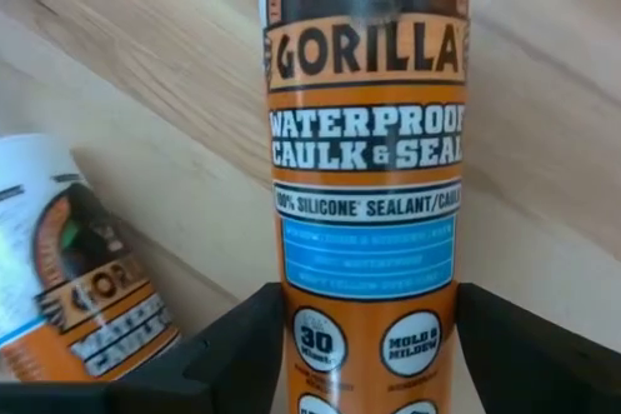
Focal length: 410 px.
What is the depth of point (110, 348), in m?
0.12
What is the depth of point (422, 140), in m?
0.08
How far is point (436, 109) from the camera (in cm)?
8.0
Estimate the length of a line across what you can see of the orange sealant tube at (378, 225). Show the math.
Physical size ≈ 4.1 cm
Endpoints: (276, 225), (456, 225)
Size in the image = 456 − 276 = 180 px
